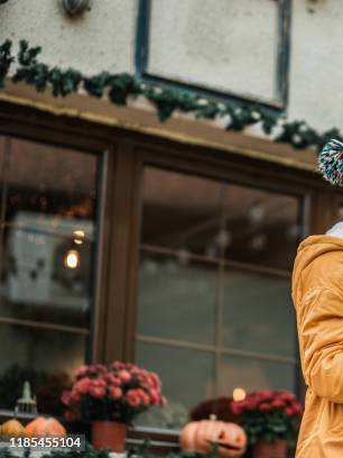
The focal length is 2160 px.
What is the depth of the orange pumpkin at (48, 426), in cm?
1067.8
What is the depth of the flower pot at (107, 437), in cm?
1105.9
